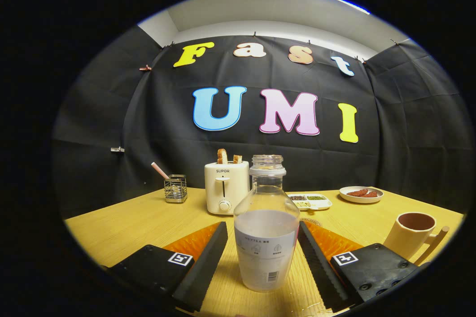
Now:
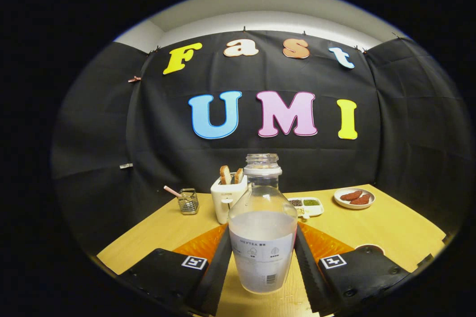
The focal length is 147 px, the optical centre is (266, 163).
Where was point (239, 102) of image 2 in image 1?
[243, 97]
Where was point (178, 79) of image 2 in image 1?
[187, 72]
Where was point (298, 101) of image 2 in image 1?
[301, 100]
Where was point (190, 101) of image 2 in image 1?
[195, 93]
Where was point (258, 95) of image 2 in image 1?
[262, 92]
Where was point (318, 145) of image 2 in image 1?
[320, 146]
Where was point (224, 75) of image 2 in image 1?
[231, 72]
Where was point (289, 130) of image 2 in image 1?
[291, 128]
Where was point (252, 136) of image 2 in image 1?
[253, 130]
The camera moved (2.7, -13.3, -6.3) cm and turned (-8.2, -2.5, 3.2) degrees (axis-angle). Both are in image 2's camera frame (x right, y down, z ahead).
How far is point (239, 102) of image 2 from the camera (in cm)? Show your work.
Match in image 1: (243, 97)
Lens distortion: too large to triangulate
Estimated depth ≈ 73.9 cm
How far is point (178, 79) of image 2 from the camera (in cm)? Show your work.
Match in image 1: (187, 72)
Lens distortion: too large to triangulate
Estimated depth ≈ 65.4 cm
